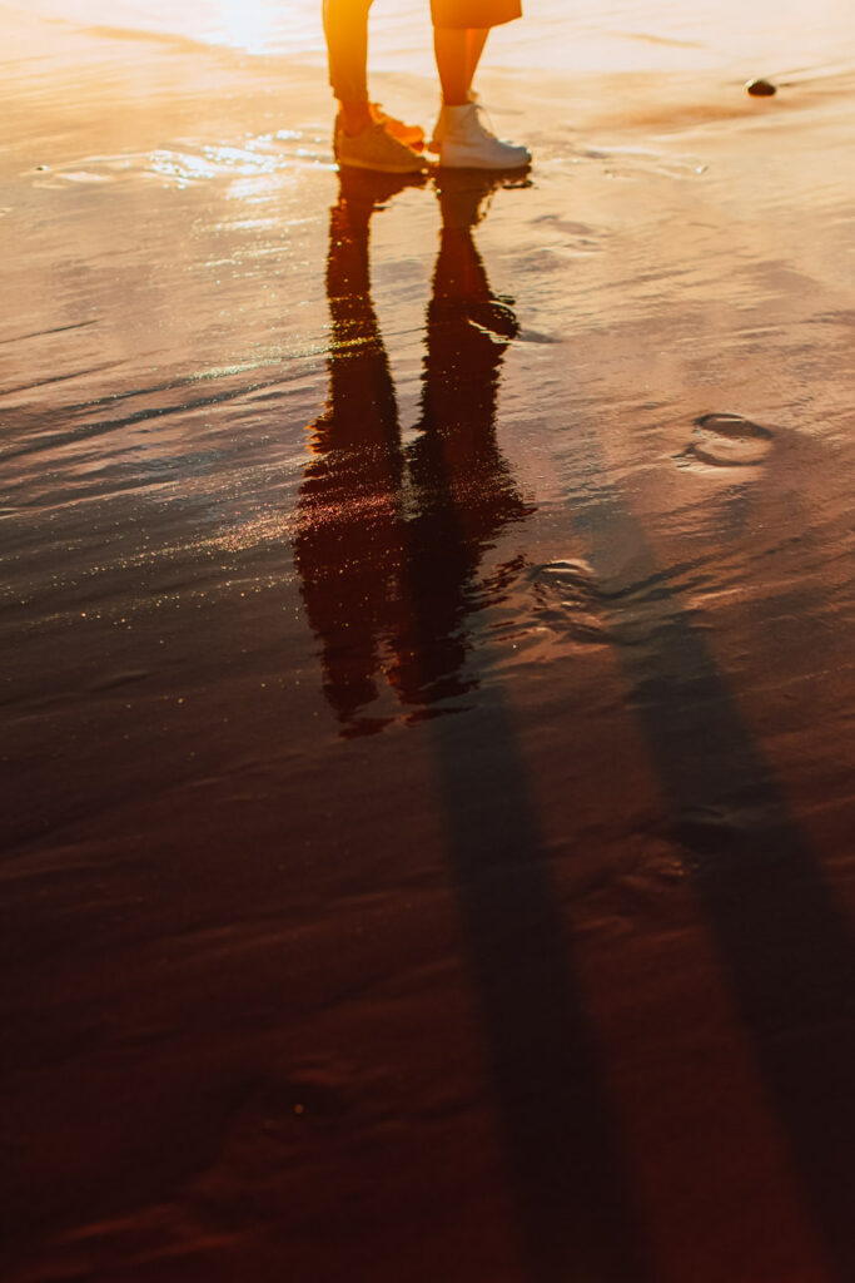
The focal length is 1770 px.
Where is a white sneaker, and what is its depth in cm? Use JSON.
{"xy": [376, 152], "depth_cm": 468.9}
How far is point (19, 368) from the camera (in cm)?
348.2
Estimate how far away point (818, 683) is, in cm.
252.2
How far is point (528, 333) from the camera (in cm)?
348.7
